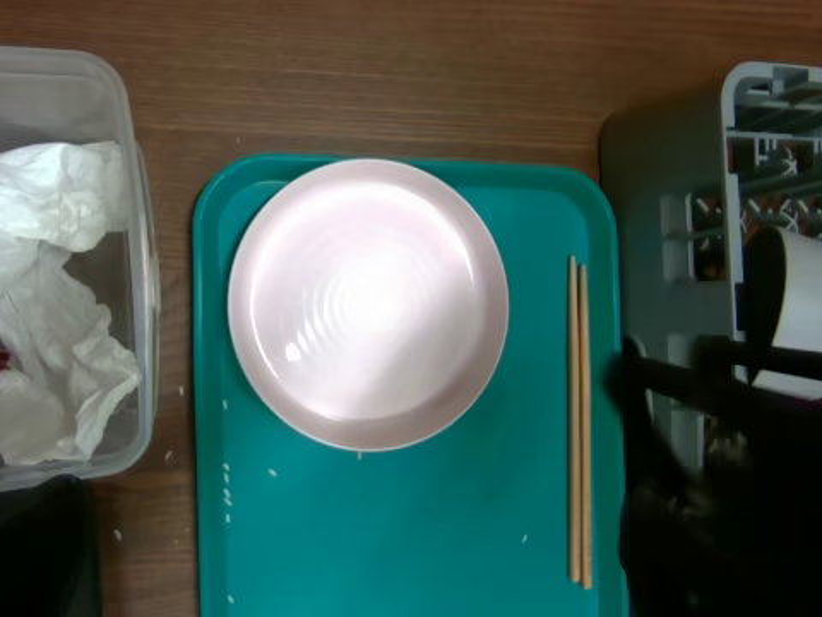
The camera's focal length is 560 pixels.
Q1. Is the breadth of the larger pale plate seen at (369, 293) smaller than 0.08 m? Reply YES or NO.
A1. NO.

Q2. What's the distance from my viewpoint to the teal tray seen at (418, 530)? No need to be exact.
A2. 38 cm.

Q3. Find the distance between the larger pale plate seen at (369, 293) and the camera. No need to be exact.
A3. 38 cm.

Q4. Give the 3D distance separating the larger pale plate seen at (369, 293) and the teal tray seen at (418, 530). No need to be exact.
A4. 17 cm.

